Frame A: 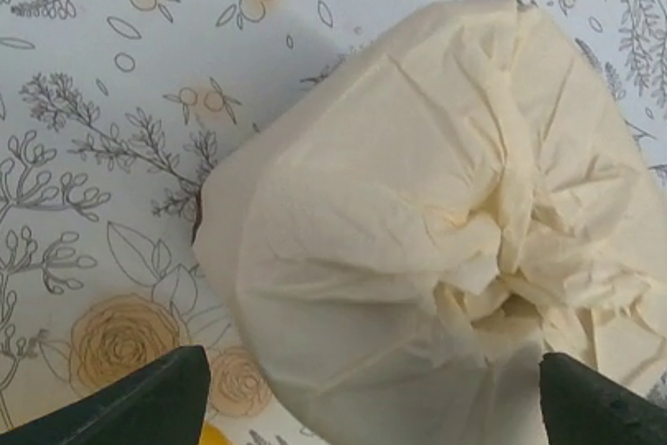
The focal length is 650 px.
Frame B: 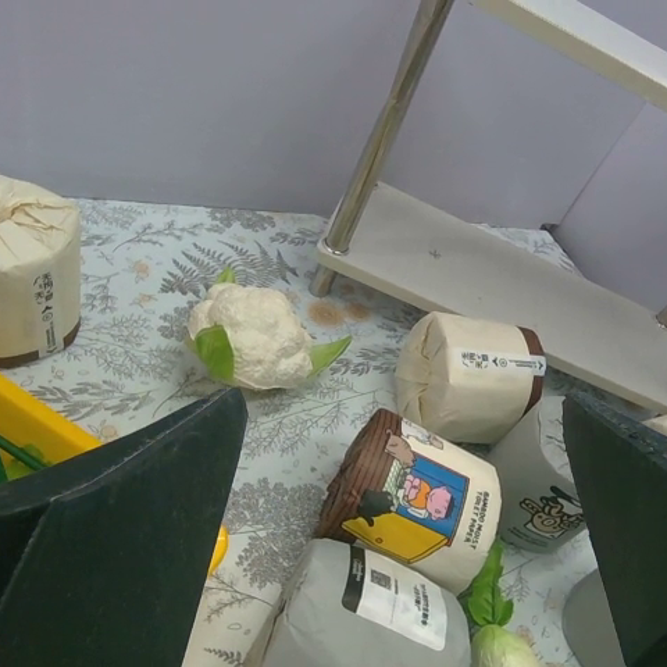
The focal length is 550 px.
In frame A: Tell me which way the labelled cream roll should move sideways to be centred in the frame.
Left
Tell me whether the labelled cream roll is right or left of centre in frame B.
Right
